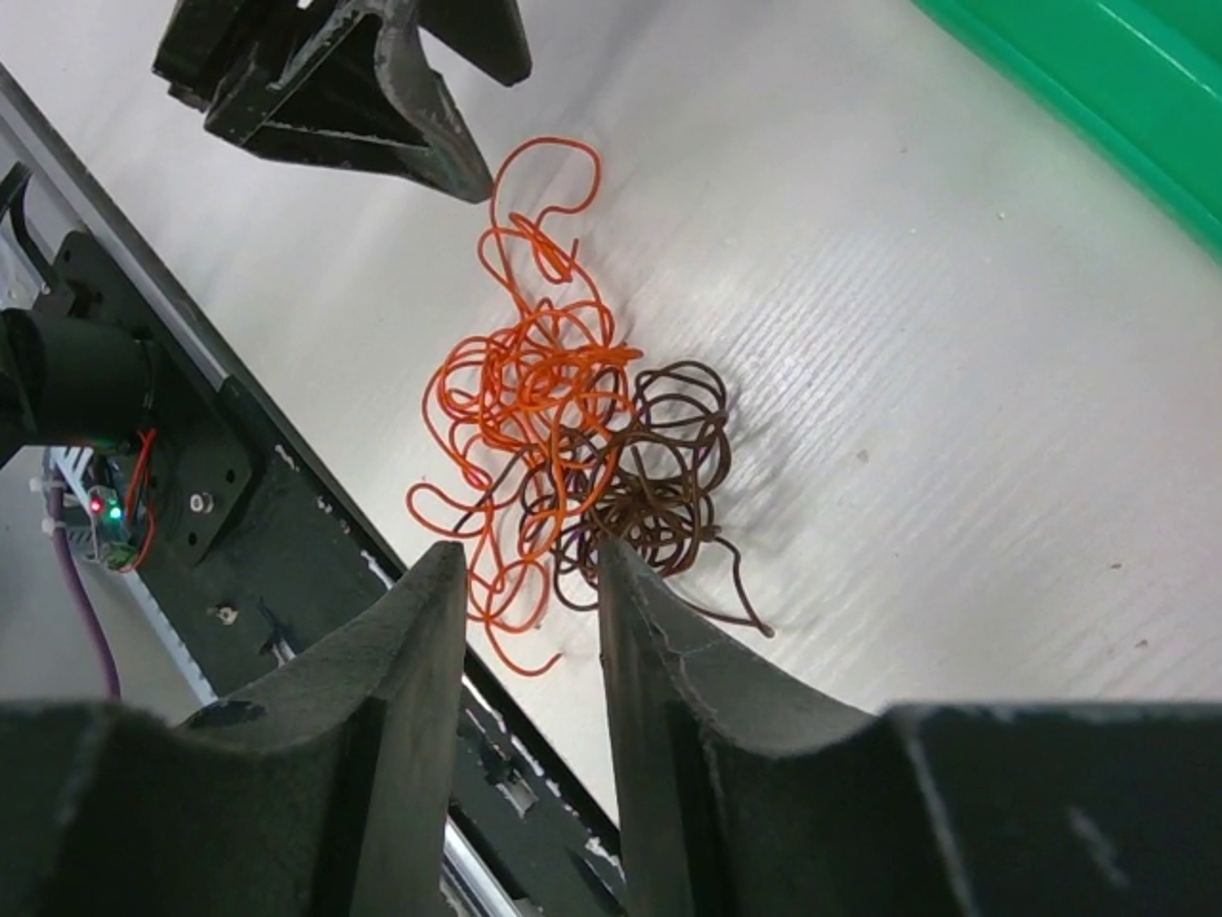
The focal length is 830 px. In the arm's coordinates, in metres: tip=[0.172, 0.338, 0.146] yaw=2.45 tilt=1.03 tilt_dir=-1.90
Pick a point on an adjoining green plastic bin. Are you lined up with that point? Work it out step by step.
Adjoining green plastic bin: at (1200, 85)
Spot straight below the gripper: (743, 529)
Error right in the image ≈ 0.113 m
Error up in the image ≈ 0.097 m
Image right, in the arm's axes = (cos(yaw), sin(yaw)) = (cos(2.45), sin(2.45)) = (-0.770, 0.638)
Image up, in the arm's axes = (-sin(yaw), cos(yaw)) = (-0.638, -0.770)
Move = error right × image right + error up × image up = 0.113 × (-0.770, 0.638) + 0.097 × (-0.638, -0.770) = (-0.149, -0.003) m
New position = tip + move = (0.172, 0.338) + (-0.149, -0.003) = (0.023, 0.335) m
Distance to move = √((-0.149)² + (-0.003)²) = 0.149 m
Lined up (within 0.02 m)? 0.149 ≥ 0.02, so no
